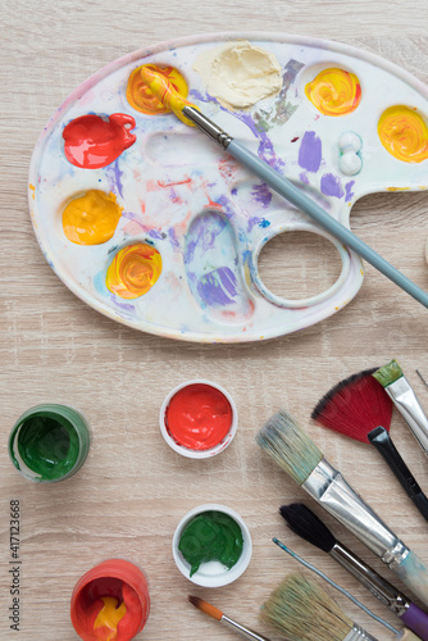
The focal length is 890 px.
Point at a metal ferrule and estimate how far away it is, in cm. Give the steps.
Pixel: (354, 513)
Edges: (313, 471), (401, 560)
Apparent span = √((401 - 313)² + (560 - 471)²) = 125 px
Actual span ≈ 5.7 cm
Depth = focal length × actual span / apparent span = 890 × 5.7 / 125 = 40.6 cm
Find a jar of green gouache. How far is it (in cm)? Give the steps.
Pixel: (49, 442)
Edges: (17, 468), (82, 417)
Apparent span = √((82 - 17)² + (468 - 417)²) = 83 px
Actual span ≈ 3.7 cm
Depth = focal length × actual span / apparent span = 890 × 3.7 / 83 = 39.7 cm
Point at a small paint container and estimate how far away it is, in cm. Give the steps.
Pixel: (206, 540)
Edges: (209, 503), (214, 586)
Apparent span = √((214 - 209)² + (586 - 503)²) = 83 px
Actual span ≈ 3.8 cm
Depth = focal length × actual span / apparent span = 890 × 3.8 / 83 = 40.7 cm
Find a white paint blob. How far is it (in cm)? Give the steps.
Pixel: (240, 73)
Edges: (194, 67), (281, 81)
Apparent span = √((281 - 194)² + (81 - 67)²) = 88 px
Actual span ≈ 4.0 cm
Depth = focal length × actual span / apparent span = 890 × 4.0 / 88 = 40.5 cm
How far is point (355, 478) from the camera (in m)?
0.418
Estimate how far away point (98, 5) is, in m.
0.415
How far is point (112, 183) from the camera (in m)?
0.407
